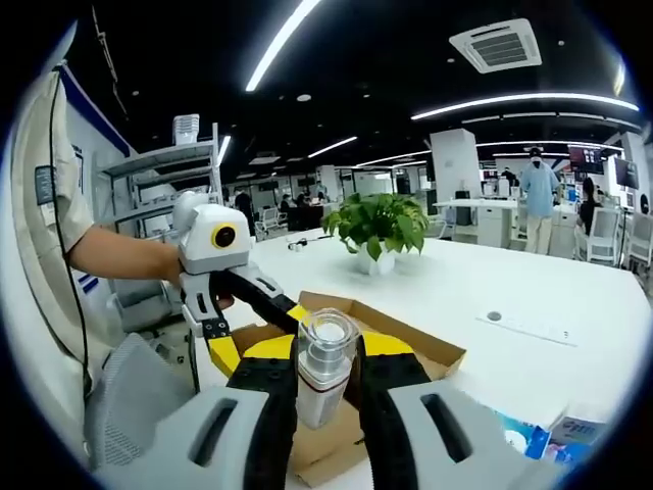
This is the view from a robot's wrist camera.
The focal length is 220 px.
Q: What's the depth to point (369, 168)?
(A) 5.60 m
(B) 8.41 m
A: (A) 5.60 m
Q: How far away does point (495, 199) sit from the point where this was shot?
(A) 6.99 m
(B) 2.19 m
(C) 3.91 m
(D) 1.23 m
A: (C) 3.91 m
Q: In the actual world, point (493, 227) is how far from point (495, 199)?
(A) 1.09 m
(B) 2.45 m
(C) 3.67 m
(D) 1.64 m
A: (B) 2.45 m
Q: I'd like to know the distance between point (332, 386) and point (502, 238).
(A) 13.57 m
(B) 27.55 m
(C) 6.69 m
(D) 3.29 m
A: (D) 3.29 m
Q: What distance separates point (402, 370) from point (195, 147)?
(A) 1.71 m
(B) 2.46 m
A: (B) 2.46 m
